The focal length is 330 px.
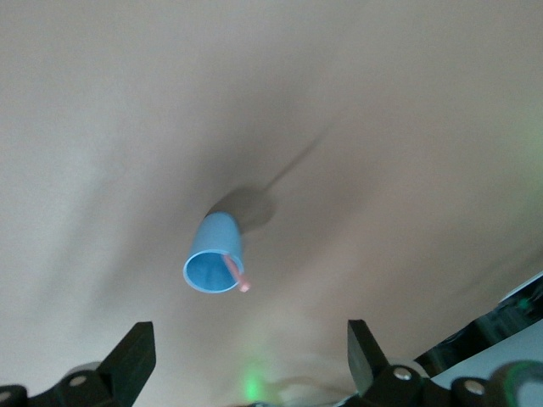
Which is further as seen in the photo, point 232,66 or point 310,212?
point 310,212

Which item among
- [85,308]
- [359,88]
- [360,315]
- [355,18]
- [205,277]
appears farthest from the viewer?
[360,315]

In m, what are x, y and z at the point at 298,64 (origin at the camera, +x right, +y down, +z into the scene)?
(0.030, -0.168, 0.392)

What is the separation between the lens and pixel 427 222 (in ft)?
1.786

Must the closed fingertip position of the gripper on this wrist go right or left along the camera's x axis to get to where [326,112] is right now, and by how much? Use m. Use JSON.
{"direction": "right", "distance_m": 0.079}

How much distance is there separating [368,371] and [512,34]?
17.93 inches

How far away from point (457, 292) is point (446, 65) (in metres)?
0.456

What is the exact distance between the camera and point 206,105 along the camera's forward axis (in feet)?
1.351

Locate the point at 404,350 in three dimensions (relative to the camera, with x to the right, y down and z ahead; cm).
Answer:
(30.5, 34.0, 76.0)

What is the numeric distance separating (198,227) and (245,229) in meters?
0.076

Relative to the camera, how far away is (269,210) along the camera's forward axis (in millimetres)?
508

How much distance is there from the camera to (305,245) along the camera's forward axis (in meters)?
0.554

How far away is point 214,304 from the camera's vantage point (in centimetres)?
62.1

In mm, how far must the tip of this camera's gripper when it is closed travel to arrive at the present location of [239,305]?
486

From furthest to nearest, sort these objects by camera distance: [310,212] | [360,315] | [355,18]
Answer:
[360,315], [310,212], [355,18]

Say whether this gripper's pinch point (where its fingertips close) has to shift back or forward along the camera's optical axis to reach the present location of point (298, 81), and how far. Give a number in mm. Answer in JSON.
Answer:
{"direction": "forward", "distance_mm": 239}

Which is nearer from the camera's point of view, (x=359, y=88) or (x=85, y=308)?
(x=359, y=88)

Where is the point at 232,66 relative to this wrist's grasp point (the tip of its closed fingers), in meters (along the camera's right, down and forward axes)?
(-0.037, -0.224, 0.225)

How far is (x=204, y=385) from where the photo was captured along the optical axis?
0.783 meters

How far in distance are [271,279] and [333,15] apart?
421mm

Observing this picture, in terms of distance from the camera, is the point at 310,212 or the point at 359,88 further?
the point at 310,212

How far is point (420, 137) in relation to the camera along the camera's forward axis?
1.497ft

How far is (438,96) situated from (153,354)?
0.439 metres

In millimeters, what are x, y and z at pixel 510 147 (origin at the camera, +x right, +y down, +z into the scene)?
(345, -84, 474)

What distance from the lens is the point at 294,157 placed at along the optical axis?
46.1 centimetres

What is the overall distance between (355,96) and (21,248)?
0.557 m

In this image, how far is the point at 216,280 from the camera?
1.514 feet
